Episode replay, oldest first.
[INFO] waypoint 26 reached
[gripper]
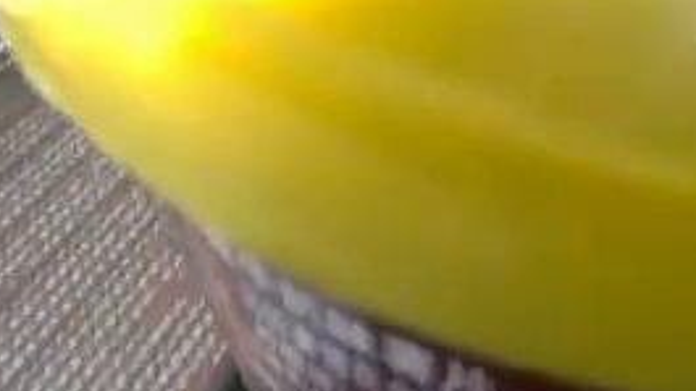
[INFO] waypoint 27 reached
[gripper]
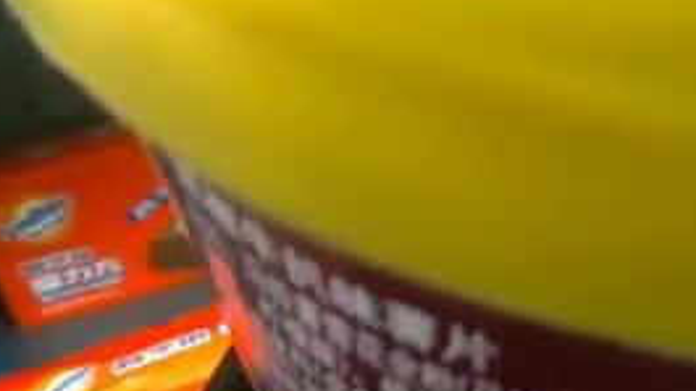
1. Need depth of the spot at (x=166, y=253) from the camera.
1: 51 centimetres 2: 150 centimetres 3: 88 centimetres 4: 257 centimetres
1
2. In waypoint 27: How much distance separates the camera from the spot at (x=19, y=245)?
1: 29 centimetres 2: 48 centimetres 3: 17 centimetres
2
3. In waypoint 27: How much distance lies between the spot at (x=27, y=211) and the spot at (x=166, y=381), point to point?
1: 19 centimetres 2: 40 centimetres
1
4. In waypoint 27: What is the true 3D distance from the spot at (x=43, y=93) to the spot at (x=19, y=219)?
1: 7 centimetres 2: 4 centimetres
1
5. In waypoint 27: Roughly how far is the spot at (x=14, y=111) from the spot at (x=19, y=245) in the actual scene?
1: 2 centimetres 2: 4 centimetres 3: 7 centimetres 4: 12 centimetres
3
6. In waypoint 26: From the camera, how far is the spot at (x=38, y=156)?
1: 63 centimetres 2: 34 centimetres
1
